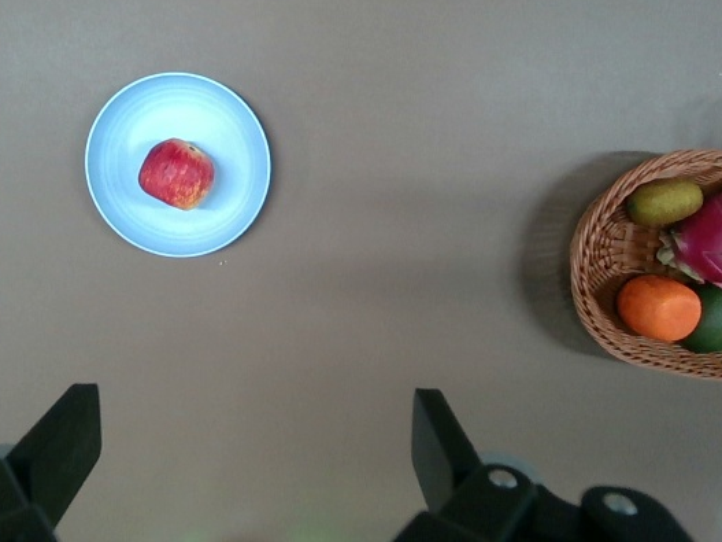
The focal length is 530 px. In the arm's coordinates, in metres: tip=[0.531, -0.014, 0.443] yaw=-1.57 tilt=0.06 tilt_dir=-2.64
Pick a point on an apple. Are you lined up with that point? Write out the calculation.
Apple: pixel (174, 177)
Spot straight below the gripper: (271, 219)
Offset right in the picture ≈ -0.093 m
Offset up in the picture ≈ 0.054 m
Picture right, in the arm's axes = (cos(yaw), sin(yaw)) = (cos(-1.57), sin(-1.57)) = (0.001, -1.000)
Picture up, in the arm's axes = (-sin(yaw), cos(yaw)) = (1.000, 0.001)
Move = offset right · picture right + offset up · picture up = -0.093 · (0.001, -1.000) + 0.054 · (1.000, 0.001) = (0.054, 0.093) m
Target = tip + move = (0.531, -0.014) + (0.054, 0.093) = (0.585, 0.079) m
Length of the move = √(0.054² + 0.093²) = 0.108 m
Lined up (within 0.02 m)? 0.108 ≥ 0.02, so no
